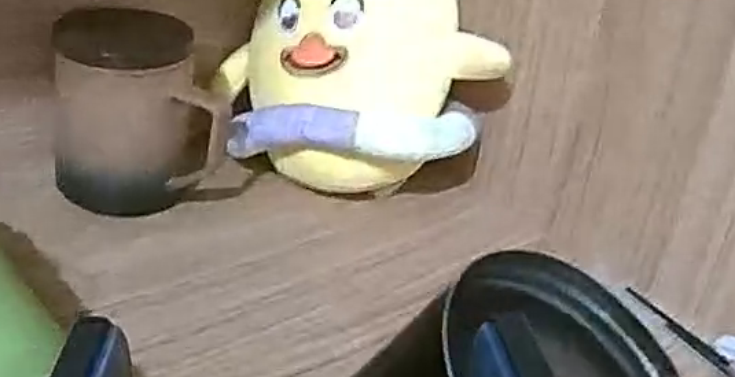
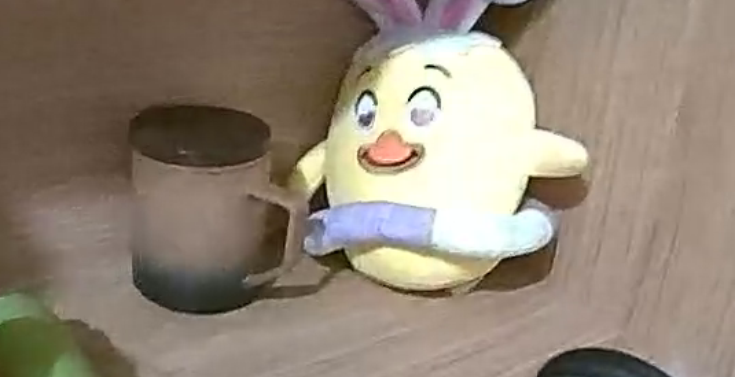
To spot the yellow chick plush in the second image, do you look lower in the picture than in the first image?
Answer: Yes.
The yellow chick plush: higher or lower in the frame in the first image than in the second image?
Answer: Higher.
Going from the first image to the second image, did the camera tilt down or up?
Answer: Up.
